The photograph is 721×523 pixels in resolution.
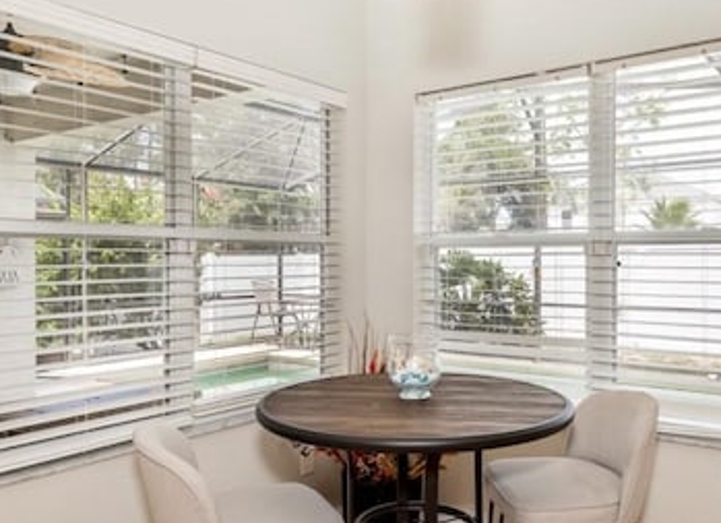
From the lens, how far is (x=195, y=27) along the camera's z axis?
8.39 feet

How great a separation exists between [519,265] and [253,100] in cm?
132

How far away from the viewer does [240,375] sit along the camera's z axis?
9.21ft

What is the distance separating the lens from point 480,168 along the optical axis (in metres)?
3.09

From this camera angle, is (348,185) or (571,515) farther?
(348,185)

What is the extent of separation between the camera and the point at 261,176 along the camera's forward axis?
287 centimetres

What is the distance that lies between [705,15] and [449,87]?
1071mm

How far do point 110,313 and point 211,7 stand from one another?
120cm

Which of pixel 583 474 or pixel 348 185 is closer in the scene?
pixel 583 474

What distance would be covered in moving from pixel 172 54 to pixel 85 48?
30 cm

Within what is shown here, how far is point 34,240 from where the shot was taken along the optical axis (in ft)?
7.01

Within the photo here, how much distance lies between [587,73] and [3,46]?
208 centimetres

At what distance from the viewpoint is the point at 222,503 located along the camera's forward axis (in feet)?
6.53

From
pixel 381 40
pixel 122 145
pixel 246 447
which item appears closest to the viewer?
pixel 122 145

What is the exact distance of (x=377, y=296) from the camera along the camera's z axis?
11.0ft

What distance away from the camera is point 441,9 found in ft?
10.4

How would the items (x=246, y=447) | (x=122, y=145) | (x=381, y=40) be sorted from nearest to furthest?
(x=122, y=145) → (x=246, y=447) → (x=381, y=40)

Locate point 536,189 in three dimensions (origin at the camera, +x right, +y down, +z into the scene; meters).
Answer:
(0.75, -0.31, 2.93)

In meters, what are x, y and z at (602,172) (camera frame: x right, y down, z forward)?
(0.97, -0.36, 2.74)

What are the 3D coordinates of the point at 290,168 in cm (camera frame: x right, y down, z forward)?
(-30, -40, 301)

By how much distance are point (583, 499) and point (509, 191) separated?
4.63 feet

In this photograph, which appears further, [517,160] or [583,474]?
[517,160]

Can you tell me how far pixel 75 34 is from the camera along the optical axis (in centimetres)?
220
